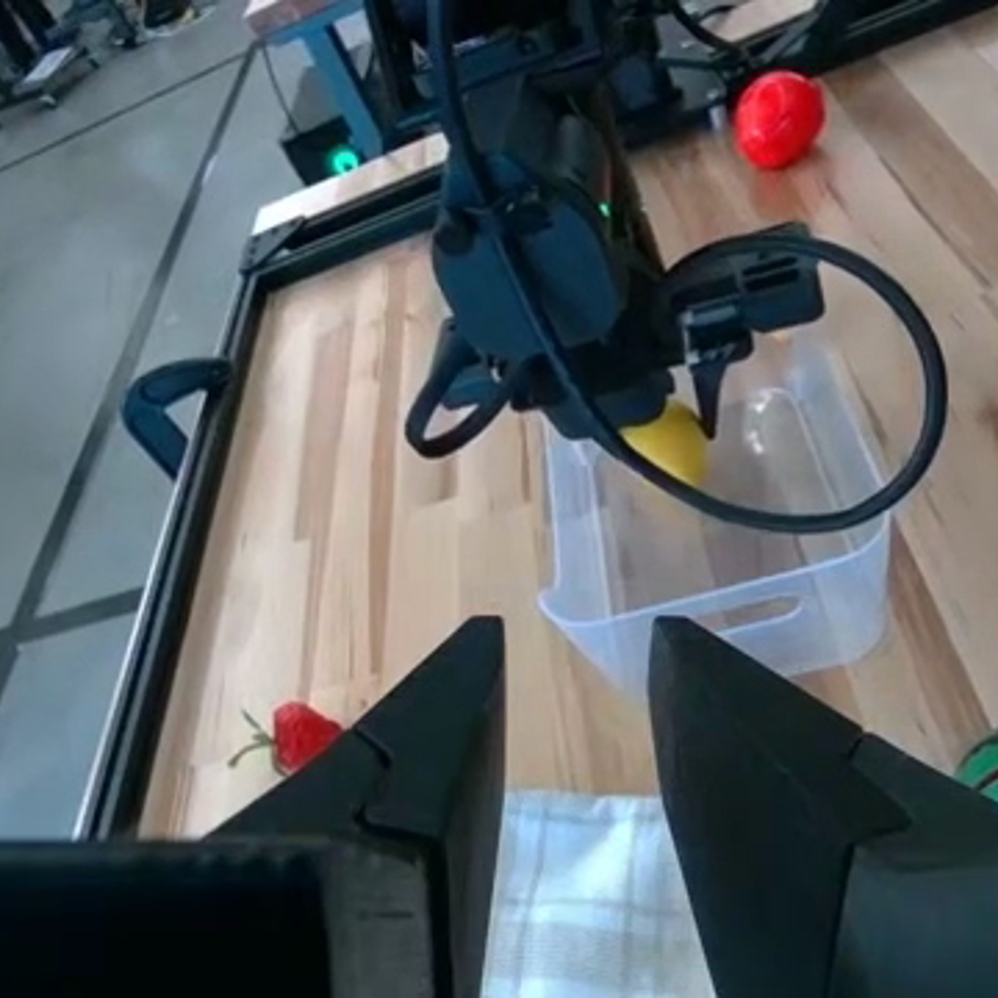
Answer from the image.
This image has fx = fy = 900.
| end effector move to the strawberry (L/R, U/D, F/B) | 4.7 in to the left / 8.3 in down / 11.5 in forward. |
